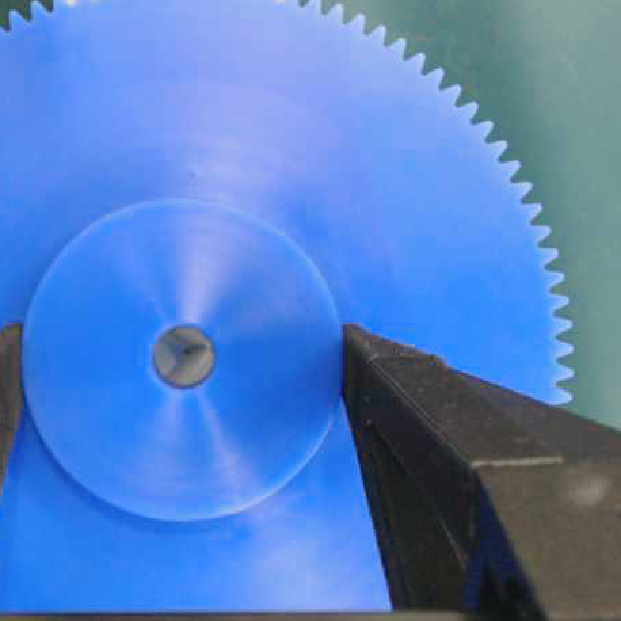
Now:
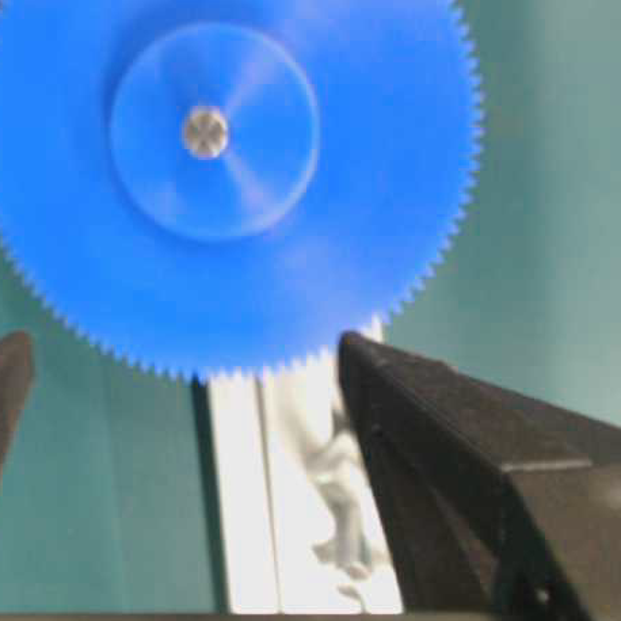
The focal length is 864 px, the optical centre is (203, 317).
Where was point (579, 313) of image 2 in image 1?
out of view
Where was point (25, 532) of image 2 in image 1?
out of view
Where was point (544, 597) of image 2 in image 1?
on the gripper
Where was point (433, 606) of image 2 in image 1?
on the gripper
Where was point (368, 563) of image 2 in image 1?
out of view
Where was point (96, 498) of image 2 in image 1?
out of view
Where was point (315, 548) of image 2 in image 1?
out of view
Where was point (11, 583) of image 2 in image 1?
out of view
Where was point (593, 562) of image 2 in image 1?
on the gripper
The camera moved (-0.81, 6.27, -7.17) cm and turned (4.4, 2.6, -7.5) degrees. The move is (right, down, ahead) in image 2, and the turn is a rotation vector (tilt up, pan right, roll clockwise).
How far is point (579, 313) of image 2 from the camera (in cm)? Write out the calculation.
In image 1: out of view, so can't triangulate
Depth by eye ≈ 30.8 cm
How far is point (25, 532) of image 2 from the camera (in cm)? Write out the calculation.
In image 1: out of view, so can't triangulate
Depth by eye ≈ 33.9 cm
